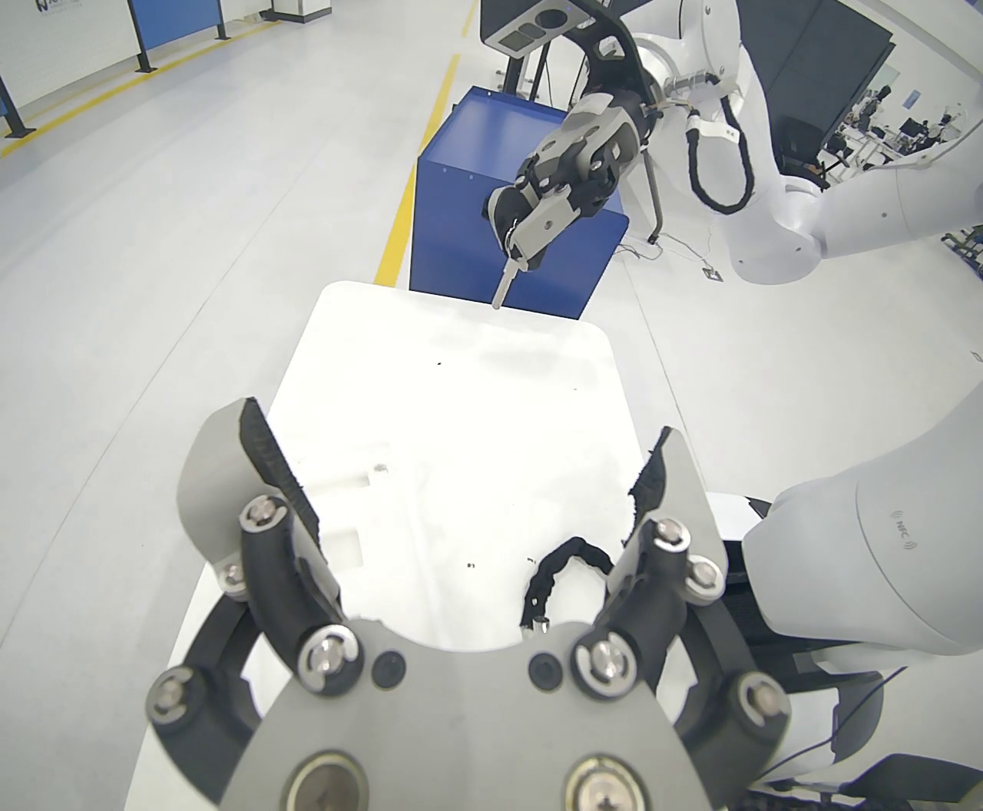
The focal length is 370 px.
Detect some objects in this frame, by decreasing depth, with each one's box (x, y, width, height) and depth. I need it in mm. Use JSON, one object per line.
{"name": "black office chair", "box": [824, 132, 31, 45], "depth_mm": 3669}
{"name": "black office chair", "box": [773, 118, 57, 72], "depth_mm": 3285}
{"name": "blue metal cabinet", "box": [409, 88, 219, 231], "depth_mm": 764}
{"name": "white plastic part", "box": [766, 687, 73, 94], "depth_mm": 614}
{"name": "white plastic part", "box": [568, 93, 46, 23], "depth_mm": 249}
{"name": "white plastic part", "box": [623, 0, 117, 102], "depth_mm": 248}
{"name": "white plastic part", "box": [633, 35, 43, 53], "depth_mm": 247}
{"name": "white plastic part", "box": [687, 116, 53, 28], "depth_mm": 224}

